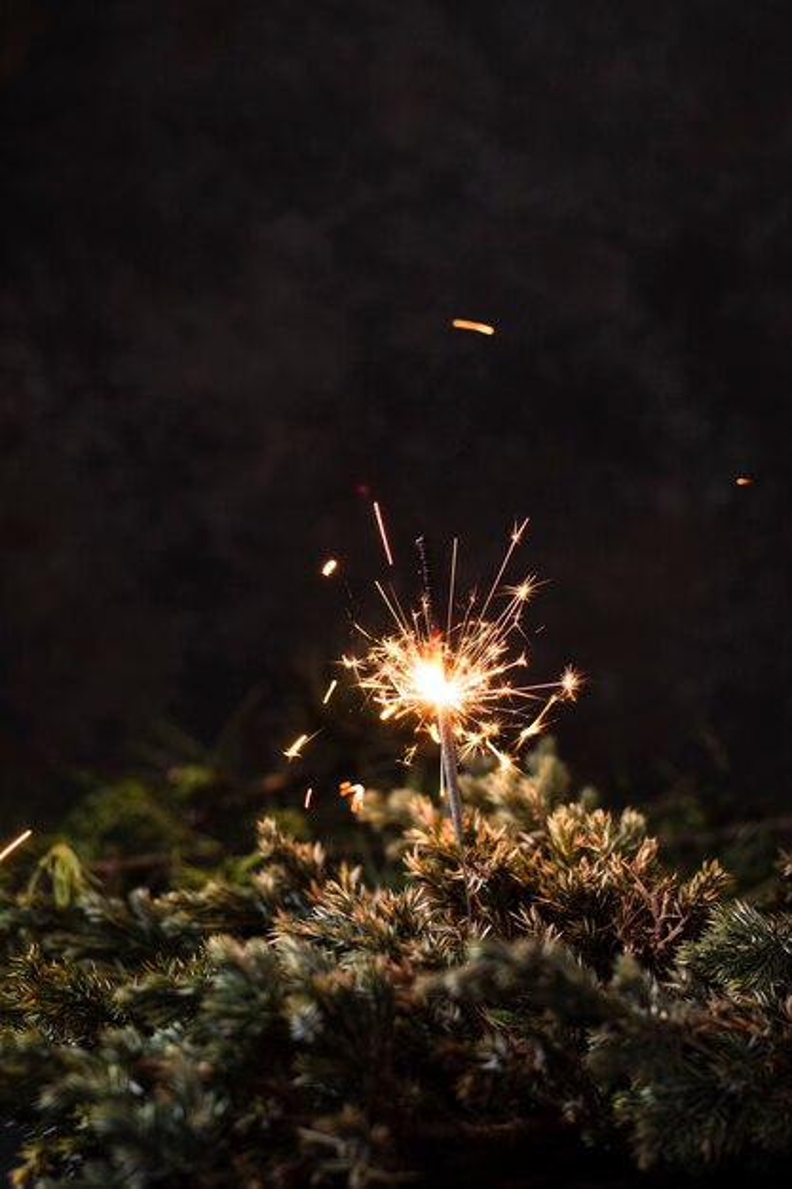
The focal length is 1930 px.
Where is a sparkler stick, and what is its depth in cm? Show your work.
Pixel: (458, 673)
Opposite edges: (424, 540), (470, 916)
Span in the image = sqrt((470 - 424)^2 + (916 - 540)^2) = 379 px
Actual span: about 12.0 cm
Depth = focal length * actual span / span in the image = 1930 * 12.0 / 379 = 61.1 cm
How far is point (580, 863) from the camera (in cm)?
58.2
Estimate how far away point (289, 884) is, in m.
0.618
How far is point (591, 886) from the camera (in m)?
0.564
